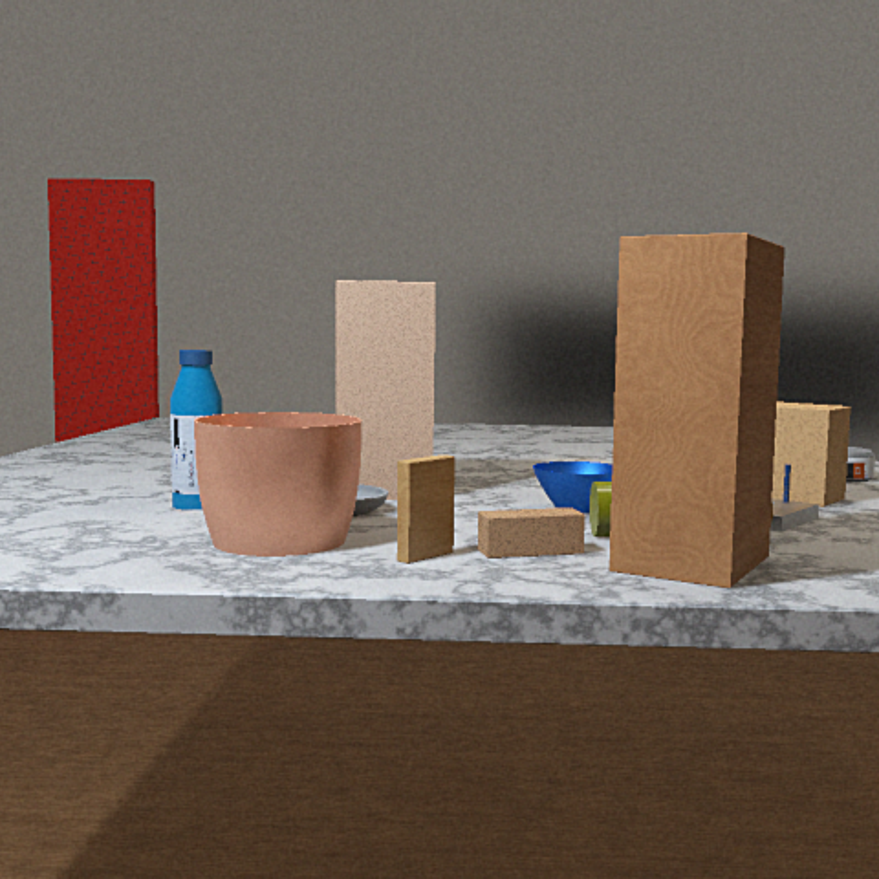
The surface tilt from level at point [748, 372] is 90 deg.
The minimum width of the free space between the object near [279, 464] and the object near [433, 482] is 0.053m.
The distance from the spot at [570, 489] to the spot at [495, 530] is 0.189m.
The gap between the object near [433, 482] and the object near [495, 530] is 0.020m.
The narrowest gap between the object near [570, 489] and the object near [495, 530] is 0.120m.
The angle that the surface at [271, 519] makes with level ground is 79 deg.
